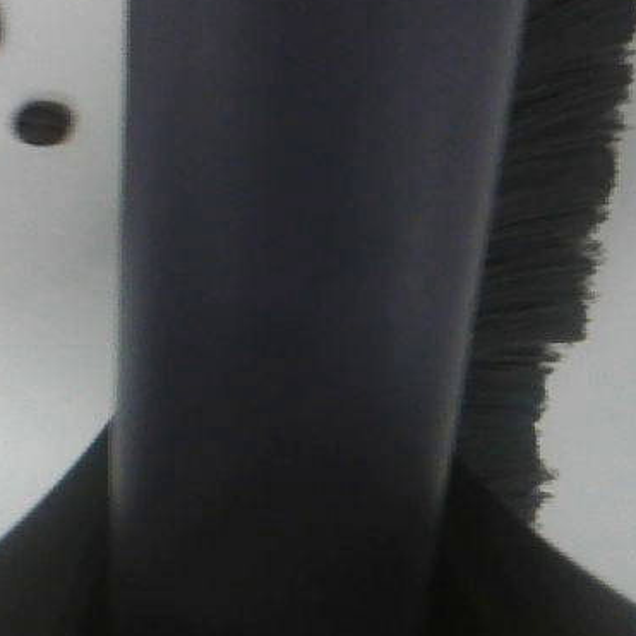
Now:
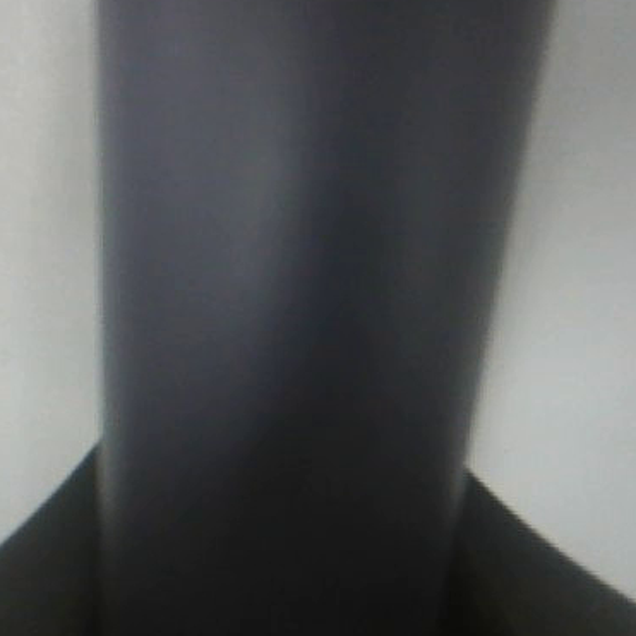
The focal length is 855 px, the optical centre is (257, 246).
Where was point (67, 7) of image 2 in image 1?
out of view
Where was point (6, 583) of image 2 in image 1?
on the gripper
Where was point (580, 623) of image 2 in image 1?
on the gripper
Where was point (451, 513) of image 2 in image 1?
on the gripper
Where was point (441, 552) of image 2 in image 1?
on the gripper
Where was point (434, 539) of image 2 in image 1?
on the gripper
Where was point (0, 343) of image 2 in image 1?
out of view
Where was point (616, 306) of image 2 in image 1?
out of view
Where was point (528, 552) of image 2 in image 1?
on the gripper
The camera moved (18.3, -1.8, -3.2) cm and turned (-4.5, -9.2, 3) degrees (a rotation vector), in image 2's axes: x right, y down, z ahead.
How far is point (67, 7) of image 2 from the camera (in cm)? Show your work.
In image 1: out of view, so can't triangulate
Depth: about 14.9 cm
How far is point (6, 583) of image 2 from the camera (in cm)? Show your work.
In image 1: it moves with the camera, so can't triangulate
Depth: about 7.5 cm
